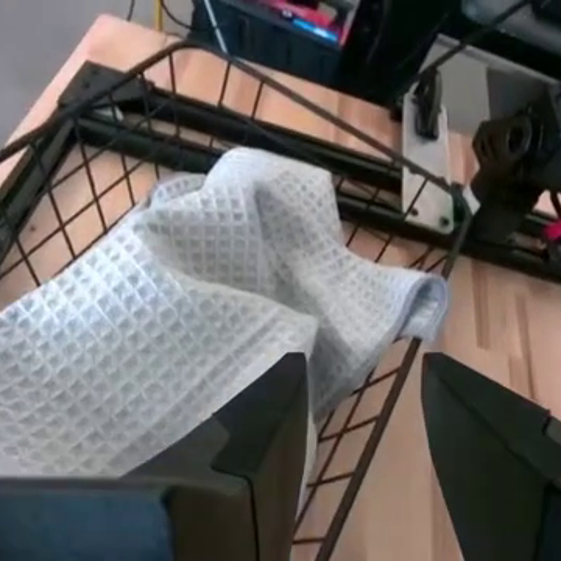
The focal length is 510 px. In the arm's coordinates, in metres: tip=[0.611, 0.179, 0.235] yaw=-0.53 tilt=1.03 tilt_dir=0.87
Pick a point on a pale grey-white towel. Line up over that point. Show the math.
Pale grey-white towel: pixel (176, 312)
Going straight down, the gripper lands at: (232, 556)
Gap right in the picture ≈ -0.048 m
Gap up in the picture ≈ 0.070 m
Picture right, in the arm's axes = (cos(yaw), sin(yaw)) = (cos(-0.53), sin(-0.53)) = (0.863, -0.506)
Picture up, in the arm's axes = (-sin(yaw), cos(yaw)) = (0.506, 0.863)
Move = gap right * picture right + gap up * picture up = -0.048 * (0.863, -0.506) + 0.070 * (0.506, 0.863) = (-0.006, 0.085) m
Target = tip + move = (0.611, 0.179) + (-0.006, 0.085) = (0.605, 0.264) m
Length of the move = sqrt((-0.006)^2 + 0.085^2) = 0.085 m
Already lined up (within 0.02 m)? 0.085 >= 0.02, so no
